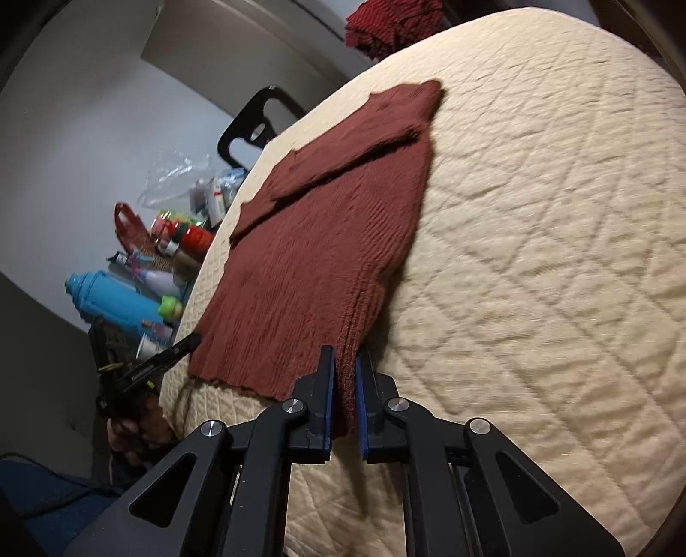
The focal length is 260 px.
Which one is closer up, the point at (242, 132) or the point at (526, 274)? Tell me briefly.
The point at (526, 274), by the look of it.

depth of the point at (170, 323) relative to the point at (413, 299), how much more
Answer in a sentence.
That's about 43.2 centimetres.

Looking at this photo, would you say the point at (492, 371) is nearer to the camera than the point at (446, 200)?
yep

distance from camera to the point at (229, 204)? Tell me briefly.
Maybe 64.1 centimetres.

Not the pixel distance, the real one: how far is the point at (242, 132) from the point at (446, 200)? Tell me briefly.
roughly 97.6 centimetres

